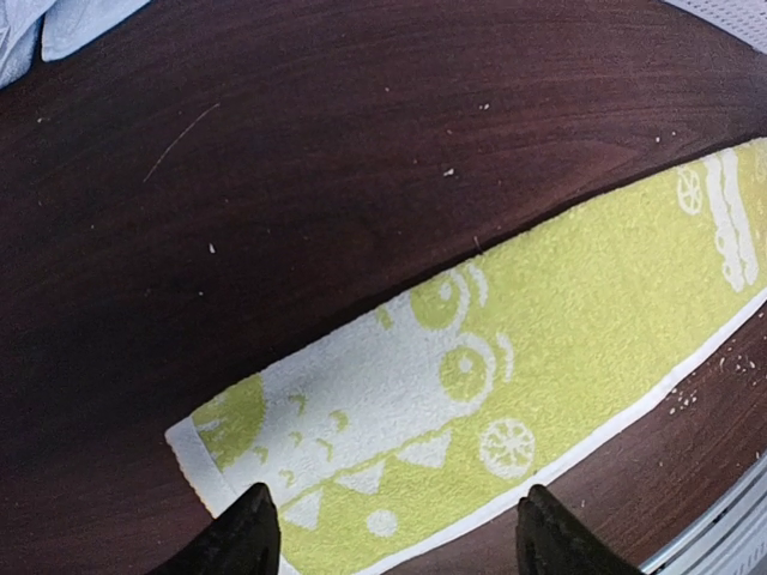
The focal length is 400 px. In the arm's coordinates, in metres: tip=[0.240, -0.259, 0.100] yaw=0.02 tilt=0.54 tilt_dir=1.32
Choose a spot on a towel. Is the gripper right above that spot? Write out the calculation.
Towel: at (405, 428)
Where the gripper would land: (368, 434)
Gap right in the image ≈ 0.017 m
Gap up in the image ≈ 0.003 m
Image right, in the arm's axes = (cos(yaw), sin(yaw)) = (cos(0.02), sin(0.02)) = (1.000, 0.020)
Image up, in the arm's axes = (-sin(yaw), cos(yaw)) = (-0.020, 1.000)
Move = gap right · image right + gap up · image up = 0.017 · (1.000, 0.020) + 0.003 · (-0.020, 1.000) = (0.017, 0.003) m
Goal = tip + move = (0.240, -0.259) + (0.017, 0.003) = (0.257, -0.256) m
Distance to move = √(0.017² + 0.003²) = 0.017 m
Lined up (within 0.02 m)? 0.017 < 0.02, so yes
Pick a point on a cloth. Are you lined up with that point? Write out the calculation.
Cloth: at (97, 17)
Where the gripper would land: (368, 434)
Gap right in the image ≈ -0.179 m
Gap up in the image ≈ 0.236 m
Image right, in the arm's axes = (cos(yaw), sin(yaw)) = (cos(0.02), sin(0.02)) = (1.000, 0.020)
Image up, in the arm's axes = (-sin(yaw), cos(yaw)) = (-0.020, 1.000)
Move = gap right · image right + gap up · image up = -0.179 · (1.000, 0.020) + 0.236 · (-0.020, 1.000) = (-0.184, 0.232) m
Goal = tip + move = (0.240, -0.259) + (-0.184, 0.232) = (0.056, -0.027) m
Distance to move = √((-0.184)² + 0.232²) = 0.296 m
Lined up (within 0.02 m)? 0.296 ≥ 0.02, so no
